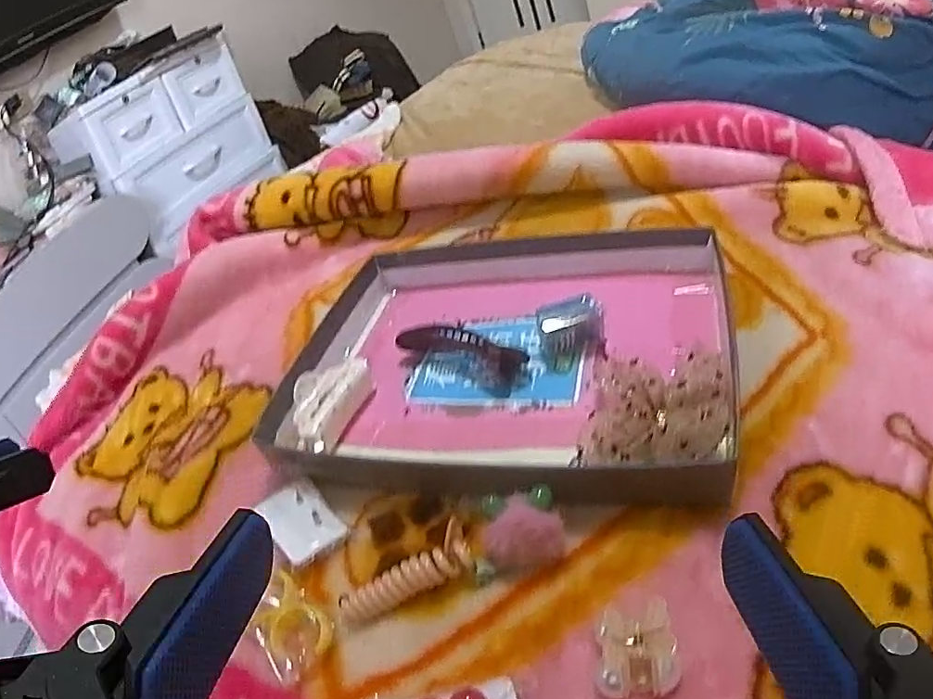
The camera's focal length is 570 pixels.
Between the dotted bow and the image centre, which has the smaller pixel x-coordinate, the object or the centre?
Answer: the centre
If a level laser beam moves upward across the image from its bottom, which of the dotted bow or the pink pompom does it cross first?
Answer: the pink pompom
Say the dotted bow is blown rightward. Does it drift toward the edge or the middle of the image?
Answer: the edge
